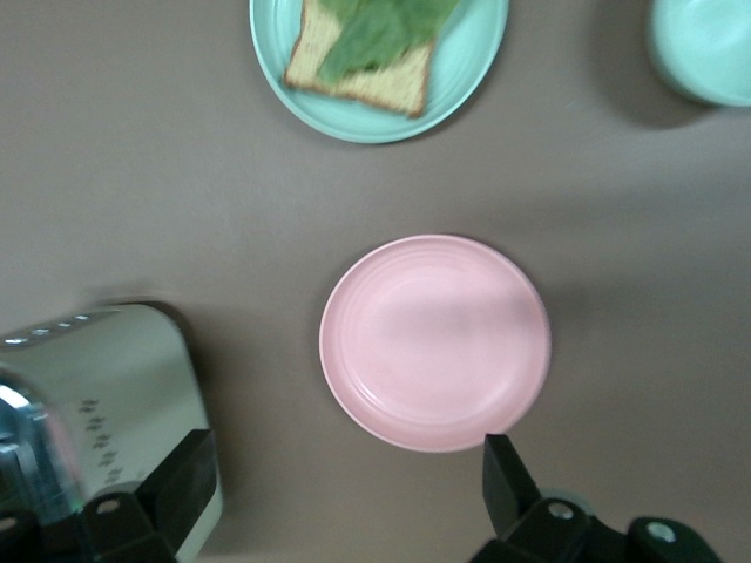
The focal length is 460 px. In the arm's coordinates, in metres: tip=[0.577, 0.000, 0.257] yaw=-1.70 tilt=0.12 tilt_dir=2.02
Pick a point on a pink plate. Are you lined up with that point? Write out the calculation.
Pink plate: pixel (437, 331)
Going straight down, the gripper lands at: (397, 310)
Error right in the image ≈ 0.036 m
Error up in the image ≈ -0.020 m
Image right, in the arm's axes = (cos(yaw), sin(yaw)) = (cos(-1.70), sin(-1.70)) = (-0.129, -0.992)
Image up, in the arm's axes = (-sin(yaw), cos(yaw)) = (0.992, -0.129)
Move = error right × image right + error up × image up = 0.036 × (-0.129, -0.992) + (-0.020) × (0.992, -0.129) = (-0.024, -0.033) m
Goal = tip + move = (0.577, 0.000) + (-0.024, -0.033) = (0.553, -0.033) m
Distance to move = √((-0.024)² + (-0.033)²) = 0.041 m
Lined up (within 0.02 m)? 0.041 ≥ 0.02, so no
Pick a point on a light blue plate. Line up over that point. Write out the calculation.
Light blue plate: pixel (473, 29)
Going straight down, the gripper lands at: (397, 310)
Error right in the image ≈ 0.064 m
Error up in the image ≈ 0.230 m
Image right, in the arm's axes = (cos(yaw), sin(yaw)) = (cos(-1.70), sin(-1.70)) = (-0.129, -0.992)
Image up, in the arm's axes = (-sin(yaw), cos(yaw)) = (0.992, -0.129)
Move = error right × image right + error up × image up = 0.064 × (-0.129, -0.992) + 0.230 × (0.992, -0.129) = (0.220, -0.093) m
Goal = tip + move = (0.577, 0.000) + (0.220, -0.093) = (0.797, -0.093) m
Distance to move = √(0.220² + (-0.093)²) = 0.239 m
Lined up before moving (within 0.02 m)? 0.239 ≥ 0.02, so no
